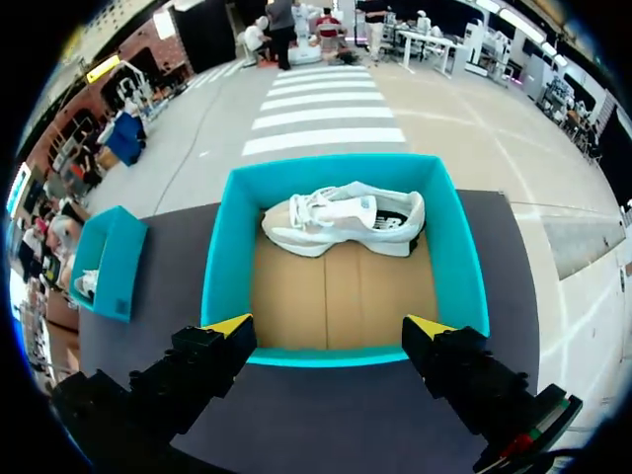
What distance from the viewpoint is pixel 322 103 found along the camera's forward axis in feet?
6.62

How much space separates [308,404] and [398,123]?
2206 millimetres

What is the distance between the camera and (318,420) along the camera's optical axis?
0.27 meters

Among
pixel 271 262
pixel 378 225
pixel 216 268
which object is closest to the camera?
pixel 216 268

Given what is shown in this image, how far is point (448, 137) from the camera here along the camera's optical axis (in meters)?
1.65

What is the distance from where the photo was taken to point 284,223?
349mm

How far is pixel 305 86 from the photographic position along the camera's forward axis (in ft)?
7.48

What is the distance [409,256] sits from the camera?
14.85 inches

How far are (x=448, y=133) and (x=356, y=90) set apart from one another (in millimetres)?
1289

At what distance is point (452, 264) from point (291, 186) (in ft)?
1.03

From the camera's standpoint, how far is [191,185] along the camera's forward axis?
163.2 cm

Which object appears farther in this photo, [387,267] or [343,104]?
[343,104]

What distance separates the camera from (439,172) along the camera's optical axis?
1.017 feet

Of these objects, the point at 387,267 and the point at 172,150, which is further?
the point at 172,150

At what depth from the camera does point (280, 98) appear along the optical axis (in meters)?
2.17

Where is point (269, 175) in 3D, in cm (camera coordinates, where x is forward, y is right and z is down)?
(34.3, -10.7, -11.9)

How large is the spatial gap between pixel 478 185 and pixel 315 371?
1835 mm

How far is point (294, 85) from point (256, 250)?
9.835 feet

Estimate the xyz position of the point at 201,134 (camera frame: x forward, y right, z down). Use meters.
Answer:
(2.012, -1.616, -1.369)

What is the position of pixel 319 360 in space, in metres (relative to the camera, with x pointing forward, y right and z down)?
(0.199, -0.011, 0.128)

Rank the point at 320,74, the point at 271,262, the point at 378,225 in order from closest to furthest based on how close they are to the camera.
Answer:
the point at 378,225, the point at 271,262, the point at 320,74

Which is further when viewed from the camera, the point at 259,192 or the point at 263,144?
the point at 263,144

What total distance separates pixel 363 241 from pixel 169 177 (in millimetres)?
2428
